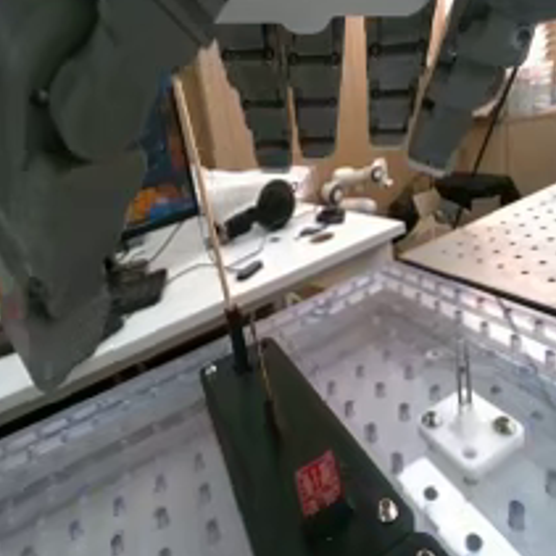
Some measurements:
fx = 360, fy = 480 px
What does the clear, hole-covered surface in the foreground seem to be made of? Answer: Translucent plastic.
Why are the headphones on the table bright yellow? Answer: They aren't yellow; they're black.
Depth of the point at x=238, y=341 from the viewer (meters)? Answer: 0.289 metres
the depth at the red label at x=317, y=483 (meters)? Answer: 0.164 metres
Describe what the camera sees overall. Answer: Dark gray robot fingers hang into view from the top and left, above a translucent surface with rows of holes. A black box-like device and small white mounted pieces sit on that surface. Behind them is a white table with headphones, cables and a screen, in front of a wood-toned wall.
